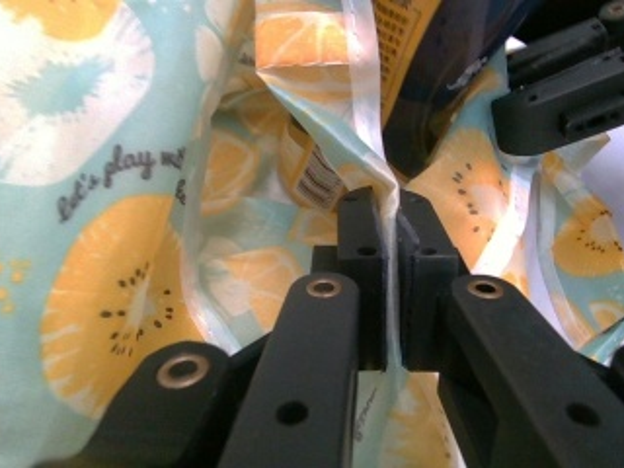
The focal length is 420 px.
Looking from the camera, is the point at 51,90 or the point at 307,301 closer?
the point at 307,301

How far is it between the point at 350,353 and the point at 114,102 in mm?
72

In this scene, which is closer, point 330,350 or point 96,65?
point 330,350

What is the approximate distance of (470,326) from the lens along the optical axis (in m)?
0.063

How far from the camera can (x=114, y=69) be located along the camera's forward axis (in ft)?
0.311

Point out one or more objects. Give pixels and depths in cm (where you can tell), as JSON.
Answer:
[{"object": "bottle", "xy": [426, 59]}, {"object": "cloth", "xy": [84, 147], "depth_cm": 8.9}]

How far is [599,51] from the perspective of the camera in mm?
144

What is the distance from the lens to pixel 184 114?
0.316 ft

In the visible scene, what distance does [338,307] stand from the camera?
0.231ft

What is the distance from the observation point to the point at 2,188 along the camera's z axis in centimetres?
8.6

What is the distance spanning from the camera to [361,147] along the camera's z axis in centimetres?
10.2

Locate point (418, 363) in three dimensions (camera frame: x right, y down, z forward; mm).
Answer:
(22, 27, 86)

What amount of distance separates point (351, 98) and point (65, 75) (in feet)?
0.205

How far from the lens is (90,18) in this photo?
0.322 ft

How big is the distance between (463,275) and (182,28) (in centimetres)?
8.2

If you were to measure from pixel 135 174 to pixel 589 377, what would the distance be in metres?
0.087

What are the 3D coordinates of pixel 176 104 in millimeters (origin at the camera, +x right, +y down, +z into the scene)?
(-29, -28, 95)

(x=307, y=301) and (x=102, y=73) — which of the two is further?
(x=102, y=73)
